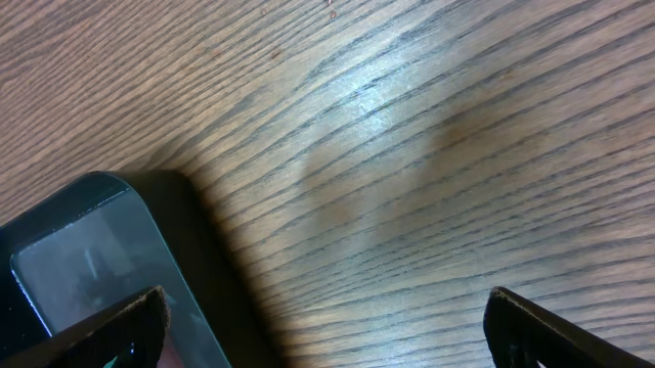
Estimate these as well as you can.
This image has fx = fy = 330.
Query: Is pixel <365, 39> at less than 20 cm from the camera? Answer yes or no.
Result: yes
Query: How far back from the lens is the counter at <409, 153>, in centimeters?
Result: ~15.5 cm
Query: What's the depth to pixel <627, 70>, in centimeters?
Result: ~12.7 cm
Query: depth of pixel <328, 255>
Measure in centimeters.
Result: ~17.7 cm
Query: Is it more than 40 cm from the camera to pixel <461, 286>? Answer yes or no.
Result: no
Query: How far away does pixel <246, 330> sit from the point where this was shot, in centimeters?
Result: ~17.7 cm
